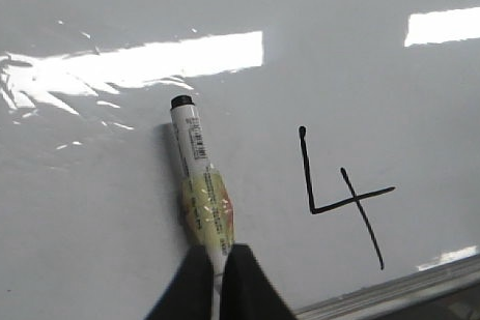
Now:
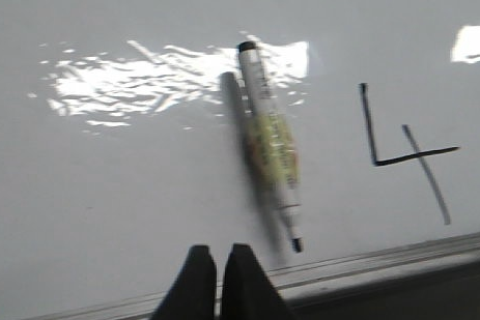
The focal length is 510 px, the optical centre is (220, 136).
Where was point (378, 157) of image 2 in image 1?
[316, 204]
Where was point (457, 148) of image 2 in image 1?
[393, 188]
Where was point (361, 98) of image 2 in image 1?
[300, 143]
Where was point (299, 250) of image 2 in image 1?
hidden
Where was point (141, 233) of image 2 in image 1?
[69, 309]
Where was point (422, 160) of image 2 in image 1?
[359, 203]
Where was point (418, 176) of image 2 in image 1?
[355, 221]
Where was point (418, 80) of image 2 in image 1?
[355, 120]
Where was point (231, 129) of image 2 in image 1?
[166, 187]
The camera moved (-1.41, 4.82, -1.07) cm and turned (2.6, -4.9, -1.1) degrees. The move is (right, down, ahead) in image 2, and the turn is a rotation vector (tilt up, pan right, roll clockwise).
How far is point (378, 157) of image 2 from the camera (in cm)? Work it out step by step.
Match in image 1: (316, 204)
Lens distortion: small
Corrected for the turn = (316, 204) rotated by (-2.6, 4.9, 1.1) degrees = (361, 232)
Disparity in y = 232 − 157 = 75 px
Pixels from centre = 232 − 136 = 96 px
Depth = (focal length × move down − pixels from centre × move ahead) / disparity = (510 × 4.82 − 96 × (-1.07)) / 75 = (2458.2 − (-102.72)) / 75 = 2560.92 / 75 = 34.1 cm
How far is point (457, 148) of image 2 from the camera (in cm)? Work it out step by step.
Match in image 1: (393, 188)
Lens distortion: small
Corrected for the turn = (393, 188) rotated by (-2.6, 4.9, 1.1) degrees = (443, 218)
Disparity in y = 218 − 148 = 70 px
Pixels from centre = 218 − 136 = 82 px
Depth = (focal length × move down − pixels from centre × move ahead) / disparity = (510 × 4.82 − 82 × (-1.07)) / 70 = (2458.2 − (-87.74)) / 70 = 2545.94 / 70 = 36.4 cm
